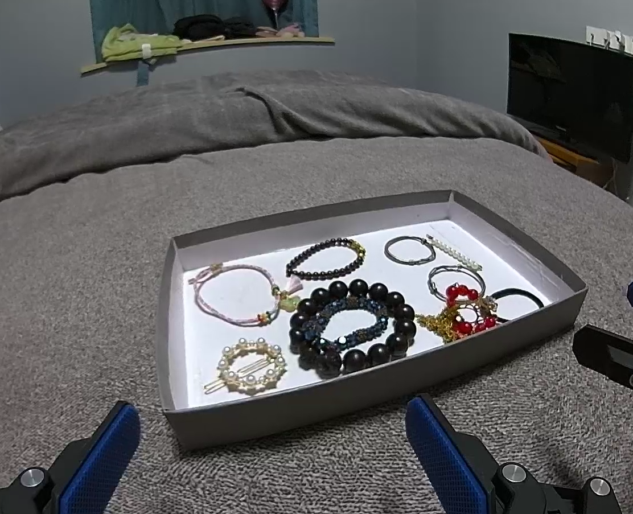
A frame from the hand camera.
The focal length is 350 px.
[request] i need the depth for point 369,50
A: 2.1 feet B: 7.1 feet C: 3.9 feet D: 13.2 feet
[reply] B
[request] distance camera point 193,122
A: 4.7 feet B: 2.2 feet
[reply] B
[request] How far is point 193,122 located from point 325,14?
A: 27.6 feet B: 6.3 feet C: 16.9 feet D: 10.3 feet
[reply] B
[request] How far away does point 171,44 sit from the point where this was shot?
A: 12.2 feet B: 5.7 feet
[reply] B
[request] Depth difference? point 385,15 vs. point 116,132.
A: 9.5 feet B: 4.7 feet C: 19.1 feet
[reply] B
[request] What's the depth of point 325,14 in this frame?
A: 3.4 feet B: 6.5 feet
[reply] B
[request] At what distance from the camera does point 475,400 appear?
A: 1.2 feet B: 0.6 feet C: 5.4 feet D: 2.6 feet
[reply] B
